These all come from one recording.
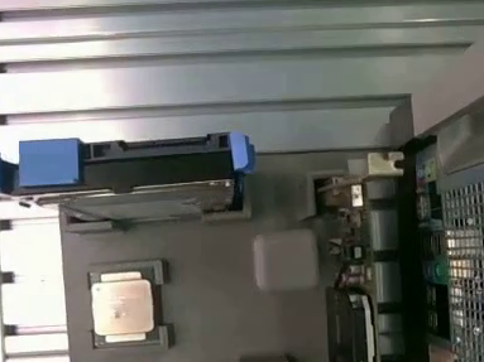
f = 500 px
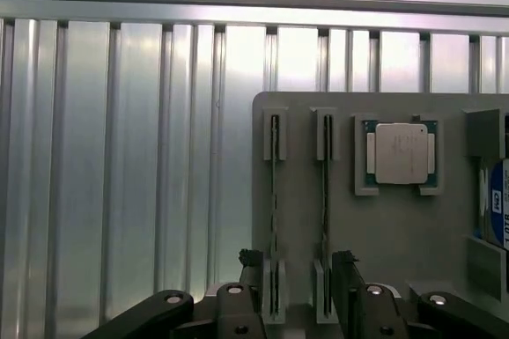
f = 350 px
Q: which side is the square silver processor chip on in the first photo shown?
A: left
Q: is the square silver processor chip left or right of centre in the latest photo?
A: right
